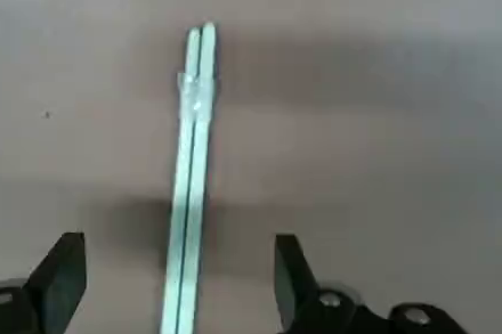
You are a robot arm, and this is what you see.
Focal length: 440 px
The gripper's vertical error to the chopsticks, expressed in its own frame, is 1.3 cm up.
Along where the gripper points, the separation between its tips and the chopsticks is 3.9 cm.
